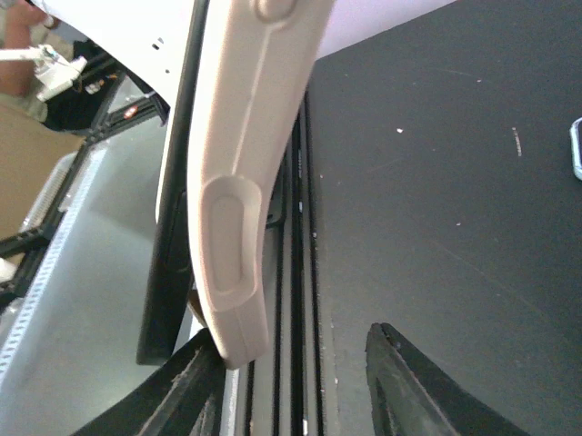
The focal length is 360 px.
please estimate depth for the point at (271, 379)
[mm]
approximately 342 mm
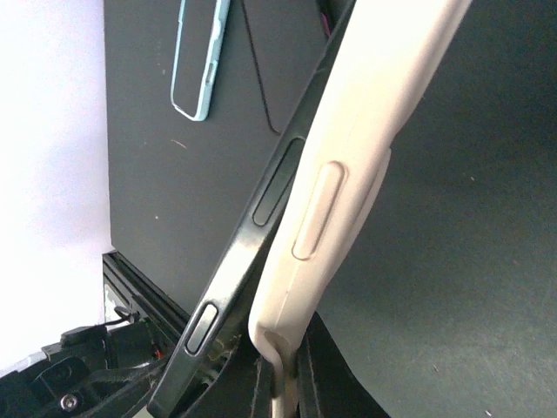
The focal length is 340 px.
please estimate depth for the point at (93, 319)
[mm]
approximately 784 mm
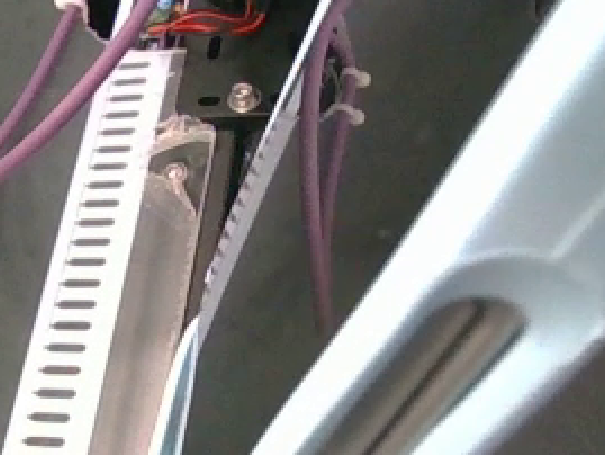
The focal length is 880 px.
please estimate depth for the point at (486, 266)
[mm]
approximately 44 mm
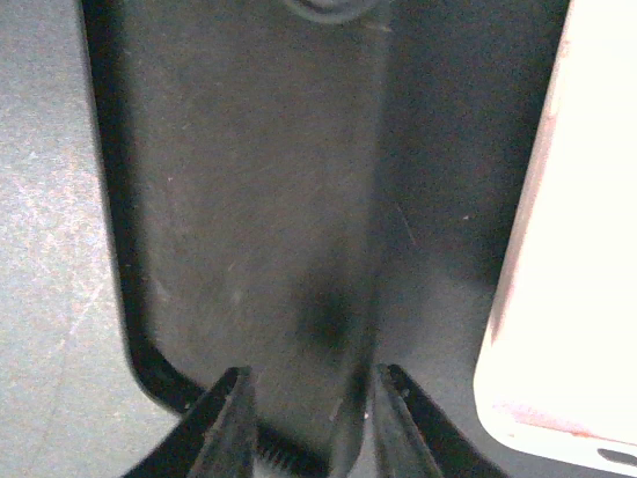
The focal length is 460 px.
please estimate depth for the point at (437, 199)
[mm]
approximately 107 mm
